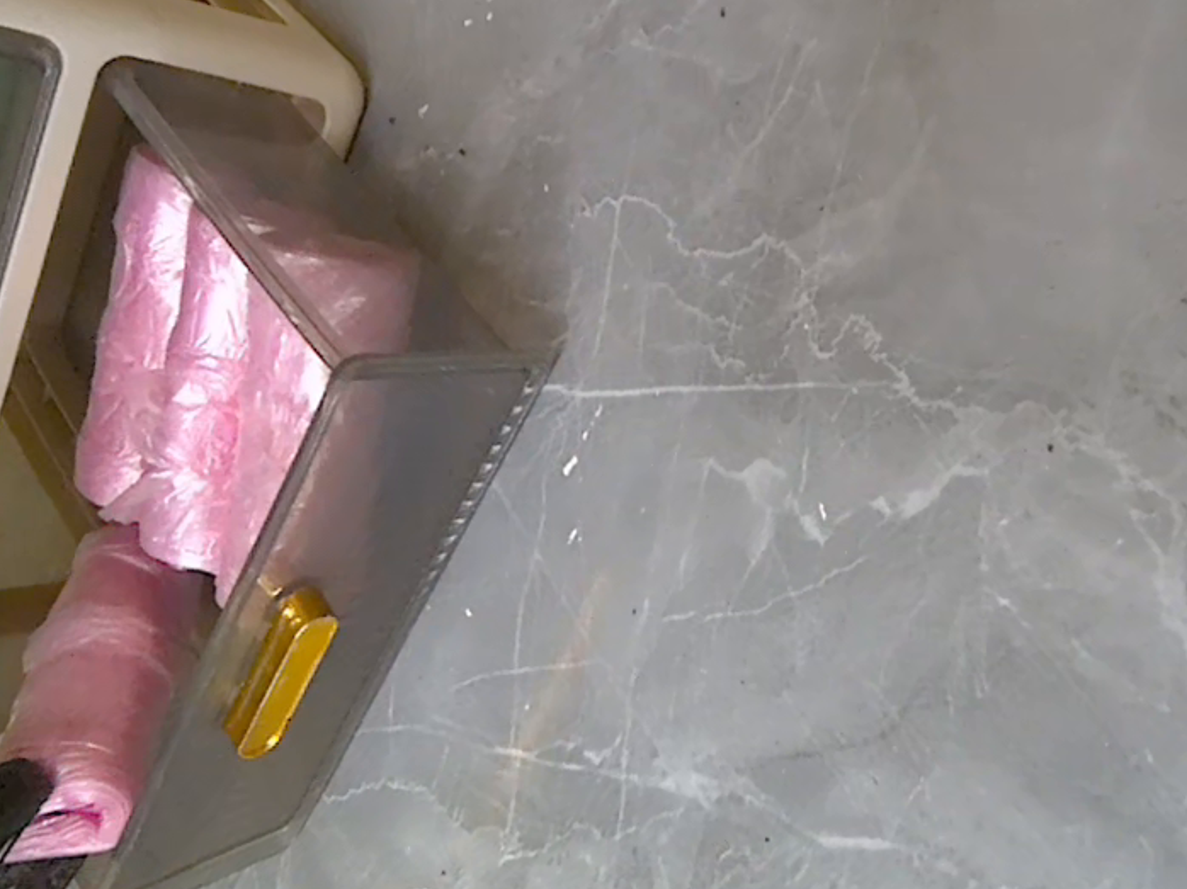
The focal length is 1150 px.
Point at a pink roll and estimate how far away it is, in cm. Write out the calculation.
Pixel: (119, 639)
Edge pixels: (23, 676), (158, 728)
Span in the image = √((158 - 23)² + (728 - 676)²) = 145 px
Actual span ≈ 3.6 cm
Distance from the camera = focal length × actual span / span in the image = 1150 × 3.6 / 145 = 28.6 cm
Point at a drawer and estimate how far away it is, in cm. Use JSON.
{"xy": [266, 391], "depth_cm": 30.2}
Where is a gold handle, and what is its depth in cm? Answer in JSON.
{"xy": [300, 631], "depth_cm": 28.9}
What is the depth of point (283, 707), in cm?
30.6
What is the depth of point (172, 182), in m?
0.318
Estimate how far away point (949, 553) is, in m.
0.246
